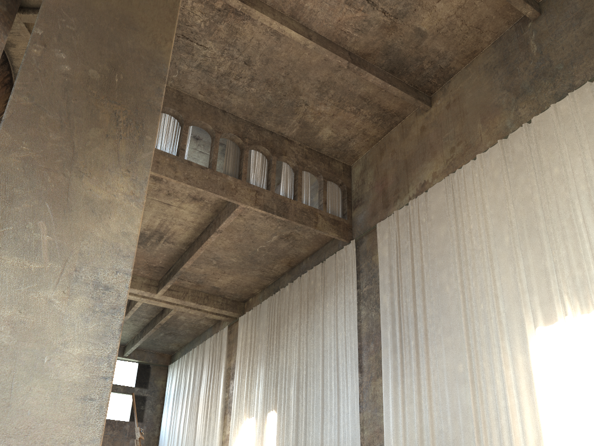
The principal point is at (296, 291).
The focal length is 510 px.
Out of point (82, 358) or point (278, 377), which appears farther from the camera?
point (278, 377)

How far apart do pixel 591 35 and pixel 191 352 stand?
66.1 ft

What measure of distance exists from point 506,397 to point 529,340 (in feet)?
3.58

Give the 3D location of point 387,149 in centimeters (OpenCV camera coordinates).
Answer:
(259, -409, 1464)

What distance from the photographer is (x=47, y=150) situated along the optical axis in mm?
3806

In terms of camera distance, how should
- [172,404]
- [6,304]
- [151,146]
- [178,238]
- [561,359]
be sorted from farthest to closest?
[172,404], [178,238], [561,359], [151,146], [6,304]

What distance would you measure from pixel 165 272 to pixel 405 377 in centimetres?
1048

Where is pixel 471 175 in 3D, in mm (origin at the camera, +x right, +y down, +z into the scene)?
(3840, -2565, 11194)

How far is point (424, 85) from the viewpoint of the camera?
13116 mm

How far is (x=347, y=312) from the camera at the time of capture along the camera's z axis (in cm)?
1411

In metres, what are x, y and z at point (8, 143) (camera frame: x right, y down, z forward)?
(-2.08, -1.07, 3.67)

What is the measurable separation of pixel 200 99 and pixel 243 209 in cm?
318

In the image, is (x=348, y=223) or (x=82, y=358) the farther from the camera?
(x=348, y=223)

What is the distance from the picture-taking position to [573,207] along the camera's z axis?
29.1ft

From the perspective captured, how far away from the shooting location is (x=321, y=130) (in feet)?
48.5

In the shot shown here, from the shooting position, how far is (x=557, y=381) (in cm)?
841

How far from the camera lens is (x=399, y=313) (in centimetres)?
1218

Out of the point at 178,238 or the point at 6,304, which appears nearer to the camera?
the point at 6,304

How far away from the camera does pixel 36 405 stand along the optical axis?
3206mm

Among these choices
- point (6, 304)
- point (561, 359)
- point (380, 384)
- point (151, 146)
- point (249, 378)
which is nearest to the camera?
point (6, 304)

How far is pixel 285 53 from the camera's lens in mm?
12345

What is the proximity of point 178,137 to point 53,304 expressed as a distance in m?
10.9

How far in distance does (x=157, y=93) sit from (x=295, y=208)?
9873mm
